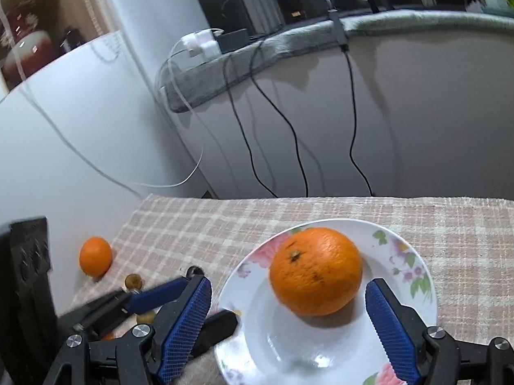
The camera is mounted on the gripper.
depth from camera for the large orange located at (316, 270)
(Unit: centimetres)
about 16.7cm

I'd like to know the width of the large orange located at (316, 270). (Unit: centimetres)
about 7.1cm

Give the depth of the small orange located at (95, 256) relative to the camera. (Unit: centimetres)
about 34.1cm

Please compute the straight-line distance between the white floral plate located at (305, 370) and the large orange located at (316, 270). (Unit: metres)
about 0.082m

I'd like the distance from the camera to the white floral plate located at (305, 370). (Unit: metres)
about 0.167m

